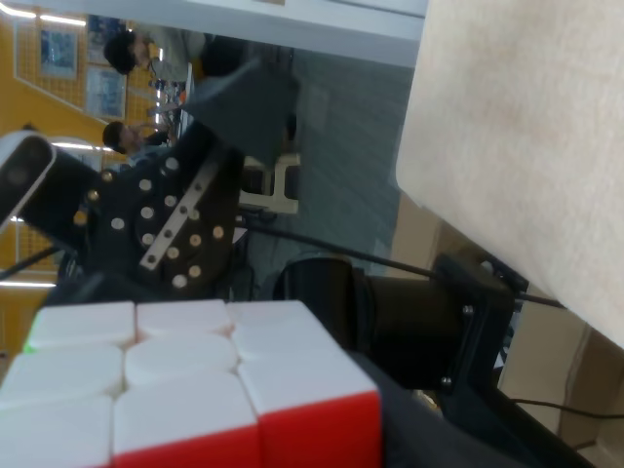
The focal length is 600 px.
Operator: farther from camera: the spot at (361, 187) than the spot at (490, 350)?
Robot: yep
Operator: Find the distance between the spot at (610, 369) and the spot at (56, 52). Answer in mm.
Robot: around 3733 mm
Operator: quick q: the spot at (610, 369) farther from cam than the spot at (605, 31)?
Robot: yep
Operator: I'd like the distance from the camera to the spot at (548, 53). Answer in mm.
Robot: around 506 mm
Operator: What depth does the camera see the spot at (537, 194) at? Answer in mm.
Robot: around 514 mm
